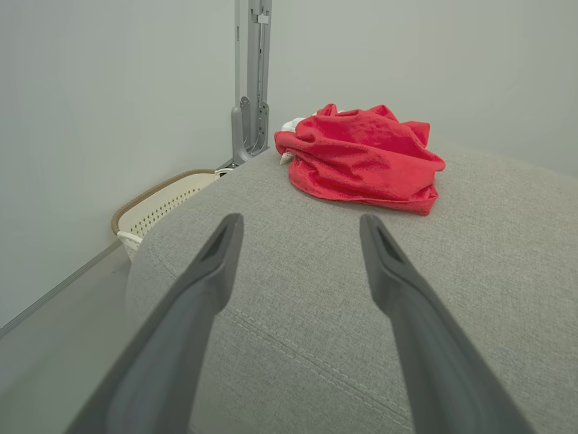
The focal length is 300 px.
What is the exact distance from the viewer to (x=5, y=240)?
431 mm

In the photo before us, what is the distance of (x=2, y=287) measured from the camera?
449mm

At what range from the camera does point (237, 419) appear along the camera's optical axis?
218 millimetres

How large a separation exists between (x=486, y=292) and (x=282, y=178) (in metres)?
0.22

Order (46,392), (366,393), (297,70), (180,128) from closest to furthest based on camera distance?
(366,393), (46,392), (180,128), (297,70)

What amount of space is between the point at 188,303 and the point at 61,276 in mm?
616

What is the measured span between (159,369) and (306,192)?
26.2 centimetres

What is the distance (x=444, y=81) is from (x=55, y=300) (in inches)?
37.17

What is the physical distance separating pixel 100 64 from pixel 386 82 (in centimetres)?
63.1

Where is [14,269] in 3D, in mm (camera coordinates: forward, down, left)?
(458, 84, 438)

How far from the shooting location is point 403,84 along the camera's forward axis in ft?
2.39

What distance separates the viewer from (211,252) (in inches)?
3.56

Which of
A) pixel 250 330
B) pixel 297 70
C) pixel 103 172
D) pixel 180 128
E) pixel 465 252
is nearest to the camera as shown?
pixel 250 330

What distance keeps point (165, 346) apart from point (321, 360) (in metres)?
0.15

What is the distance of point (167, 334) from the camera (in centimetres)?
6.6

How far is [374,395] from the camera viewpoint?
0.18 metres

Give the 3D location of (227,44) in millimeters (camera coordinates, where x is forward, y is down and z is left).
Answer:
(713, -428, 151)

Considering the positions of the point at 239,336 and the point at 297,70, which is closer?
the point at 239,336

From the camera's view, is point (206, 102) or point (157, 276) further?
point (206, 102)

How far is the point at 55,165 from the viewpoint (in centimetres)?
46.1

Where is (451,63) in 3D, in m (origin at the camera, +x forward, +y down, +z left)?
(0.663, -0.358, -0.380)

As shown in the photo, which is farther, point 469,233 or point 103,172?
point 103,172

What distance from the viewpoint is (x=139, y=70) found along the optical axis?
0.53m
